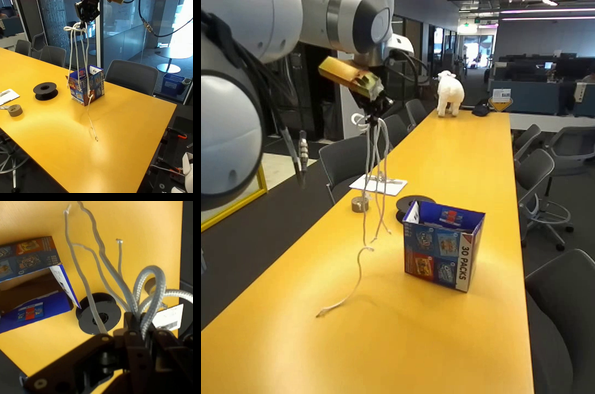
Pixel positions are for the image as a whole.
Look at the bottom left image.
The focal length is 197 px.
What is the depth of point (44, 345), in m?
0.96
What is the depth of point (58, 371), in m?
0.09
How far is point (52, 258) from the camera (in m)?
0.51
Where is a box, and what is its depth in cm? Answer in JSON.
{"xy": [19, 260], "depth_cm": 53.5}
